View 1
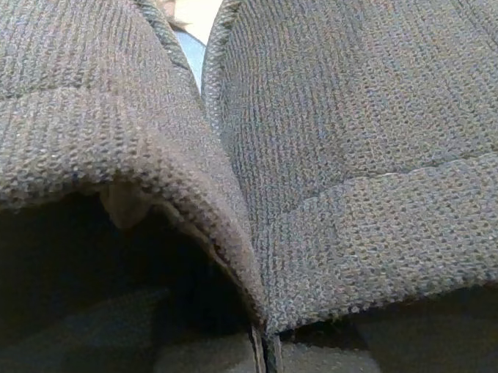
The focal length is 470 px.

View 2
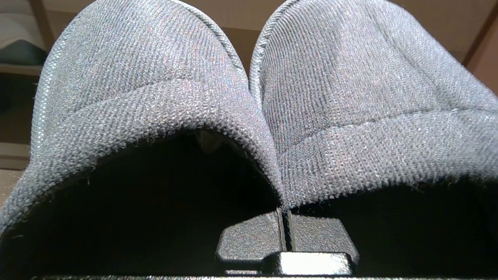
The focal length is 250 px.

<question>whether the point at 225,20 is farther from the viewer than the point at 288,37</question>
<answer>yep</answer>
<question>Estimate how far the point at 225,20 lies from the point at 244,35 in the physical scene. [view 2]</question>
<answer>~6 centimeters</answer>
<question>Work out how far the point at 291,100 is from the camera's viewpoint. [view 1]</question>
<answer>~11 centimeters</answer>
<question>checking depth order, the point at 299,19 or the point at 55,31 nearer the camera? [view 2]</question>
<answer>the point at 299,19</answer>
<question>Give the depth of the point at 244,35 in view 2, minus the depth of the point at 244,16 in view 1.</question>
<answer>53 centimeters</answer>
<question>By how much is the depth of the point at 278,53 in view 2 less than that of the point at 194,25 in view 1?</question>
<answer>67 centimeters</answer>
